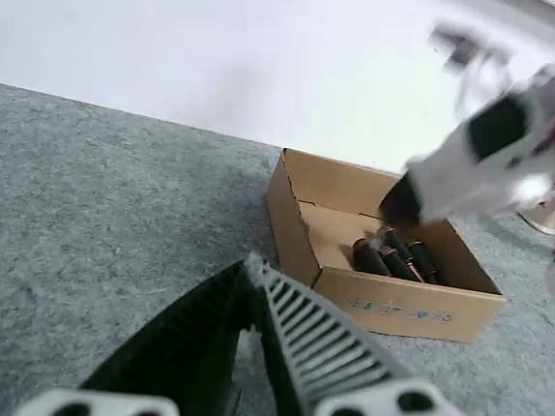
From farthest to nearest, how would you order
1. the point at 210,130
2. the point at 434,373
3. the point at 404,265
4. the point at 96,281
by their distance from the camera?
the point at 210,130, the point at 404,265, the point at 434,373, the point at 96,281

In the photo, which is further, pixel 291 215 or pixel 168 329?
pixel 291 215

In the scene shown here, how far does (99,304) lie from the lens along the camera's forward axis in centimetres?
24.9

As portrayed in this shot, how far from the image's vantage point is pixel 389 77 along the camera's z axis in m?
0.48

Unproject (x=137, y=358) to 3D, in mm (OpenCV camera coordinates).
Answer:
(-28, 30, 88)

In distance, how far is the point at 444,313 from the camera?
30.9cm

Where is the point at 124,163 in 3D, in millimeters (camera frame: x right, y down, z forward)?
(-129, -38, 366)

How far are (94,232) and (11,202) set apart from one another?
5.6cm

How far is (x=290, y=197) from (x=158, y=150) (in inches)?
5.74

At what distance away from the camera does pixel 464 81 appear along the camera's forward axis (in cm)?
50.2

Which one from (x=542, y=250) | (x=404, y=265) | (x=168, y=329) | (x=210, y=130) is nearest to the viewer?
(x=168, y=329)

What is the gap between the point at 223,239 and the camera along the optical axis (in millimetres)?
334

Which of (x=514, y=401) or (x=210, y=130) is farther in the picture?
(x=210, y=130)

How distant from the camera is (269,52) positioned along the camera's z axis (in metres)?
0.43

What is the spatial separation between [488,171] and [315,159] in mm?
182

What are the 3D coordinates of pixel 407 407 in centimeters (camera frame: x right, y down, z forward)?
(2.2, 3.4, 7.6)

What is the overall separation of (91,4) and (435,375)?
1.321 feet

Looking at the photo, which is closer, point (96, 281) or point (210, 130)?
point (96, 281)

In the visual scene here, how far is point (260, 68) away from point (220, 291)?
367 mm

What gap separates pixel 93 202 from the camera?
31.5cm

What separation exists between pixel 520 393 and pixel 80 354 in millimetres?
294

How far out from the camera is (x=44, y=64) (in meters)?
0.40

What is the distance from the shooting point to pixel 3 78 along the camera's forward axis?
397mm
